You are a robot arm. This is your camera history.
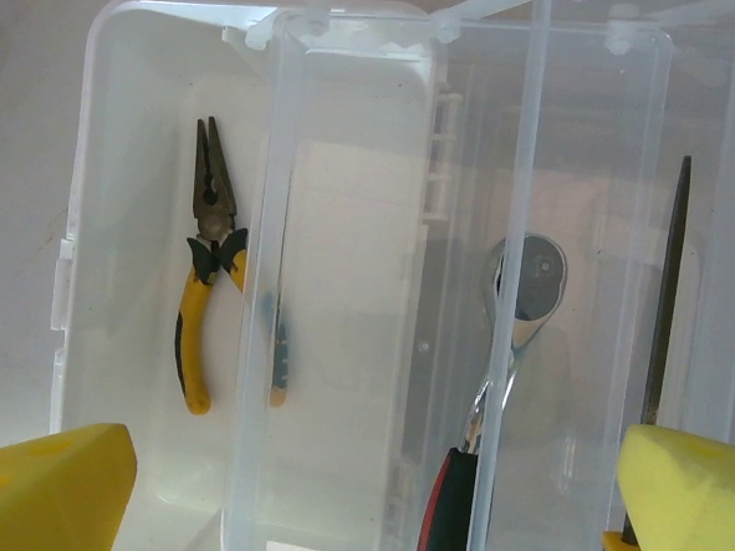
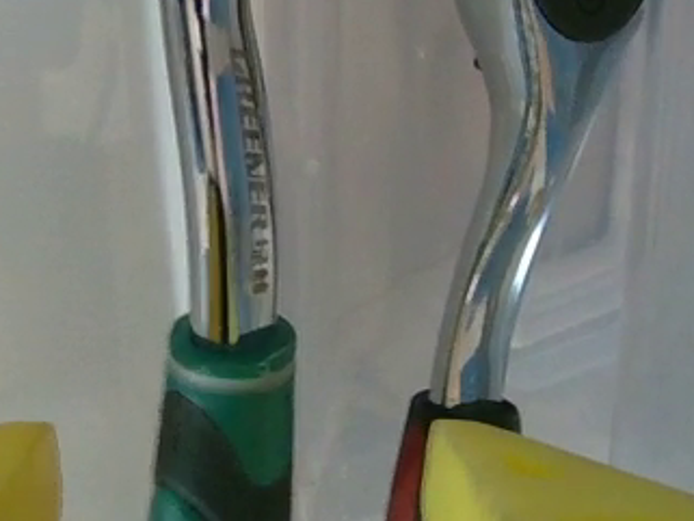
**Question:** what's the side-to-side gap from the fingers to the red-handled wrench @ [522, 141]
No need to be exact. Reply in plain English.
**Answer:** Should be 4 centimeters right.

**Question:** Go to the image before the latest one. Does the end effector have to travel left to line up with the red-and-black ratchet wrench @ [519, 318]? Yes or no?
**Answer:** No.

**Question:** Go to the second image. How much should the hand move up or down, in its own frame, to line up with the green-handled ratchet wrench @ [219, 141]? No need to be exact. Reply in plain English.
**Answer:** I'd say 3 centimeters up.

